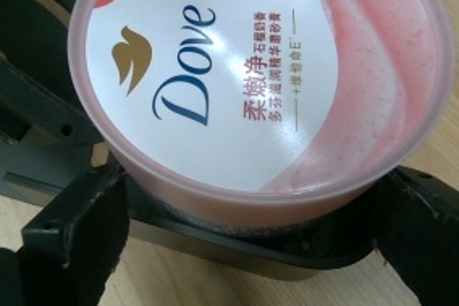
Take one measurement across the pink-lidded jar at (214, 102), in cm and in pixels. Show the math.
Real span ≈ 7.3 cm
Edge pixels: (83, 102), (445, 102)
Span in pixels = 445 - 83 = 362 px
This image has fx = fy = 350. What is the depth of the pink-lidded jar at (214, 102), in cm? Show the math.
Distance = focal length · real span / span in pixels = 350 · 7.3 / 362 = 7.1 cm
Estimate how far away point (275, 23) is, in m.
0.077
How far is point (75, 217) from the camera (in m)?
0.065
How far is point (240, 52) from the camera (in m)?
0.075
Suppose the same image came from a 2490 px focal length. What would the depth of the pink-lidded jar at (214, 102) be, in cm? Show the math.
Distance = focal length · real span / span in pixels = 2490 · 7.3 / 362 = 50.2 cm
